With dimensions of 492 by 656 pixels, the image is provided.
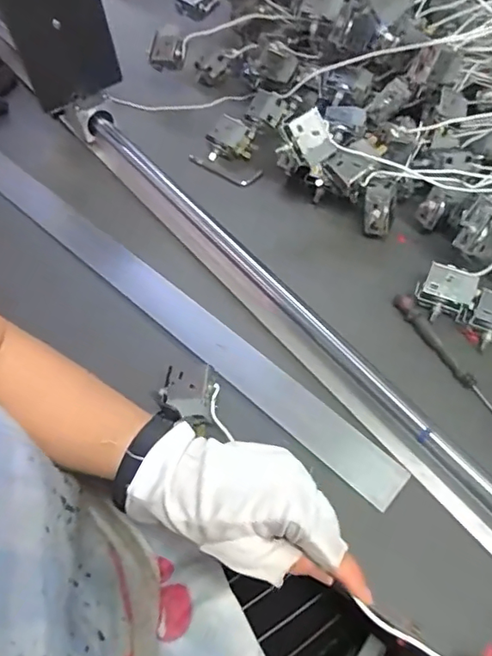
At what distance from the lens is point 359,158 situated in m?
0.488

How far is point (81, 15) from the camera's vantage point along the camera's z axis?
0.554m

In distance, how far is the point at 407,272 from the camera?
1.653ft

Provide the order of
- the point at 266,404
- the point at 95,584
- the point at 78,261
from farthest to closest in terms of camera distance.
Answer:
1. the point at 78,261
2. the point at 266,404
3. the point at 95,584

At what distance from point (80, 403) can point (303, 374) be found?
0.177m

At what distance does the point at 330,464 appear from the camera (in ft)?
1.285

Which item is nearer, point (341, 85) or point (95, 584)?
point (95, 584)

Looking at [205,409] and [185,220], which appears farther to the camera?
[185,220]

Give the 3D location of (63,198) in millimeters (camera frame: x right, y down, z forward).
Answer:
(-198, -141, 584)

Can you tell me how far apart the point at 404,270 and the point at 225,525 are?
1.036 ft

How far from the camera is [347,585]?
0.991 feet

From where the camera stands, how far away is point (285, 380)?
43.2cm

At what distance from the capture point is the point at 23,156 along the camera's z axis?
62.6cm

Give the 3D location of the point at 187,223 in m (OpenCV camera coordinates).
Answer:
(-0.059, -0.108, 0.547)

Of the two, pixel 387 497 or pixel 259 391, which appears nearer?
pixel 387 497

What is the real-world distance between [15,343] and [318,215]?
0.330m

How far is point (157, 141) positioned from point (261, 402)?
0.368 metres

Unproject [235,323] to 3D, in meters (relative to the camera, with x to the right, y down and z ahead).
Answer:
(-0.009, -0.004, 0.470)

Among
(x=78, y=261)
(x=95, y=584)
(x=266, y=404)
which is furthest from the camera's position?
(x=78, y=261)

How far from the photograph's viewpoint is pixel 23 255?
1.793 feet

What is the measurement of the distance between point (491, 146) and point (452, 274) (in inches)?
6.63

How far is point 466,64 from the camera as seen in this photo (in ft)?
1.938

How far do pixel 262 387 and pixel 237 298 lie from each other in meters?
0.100
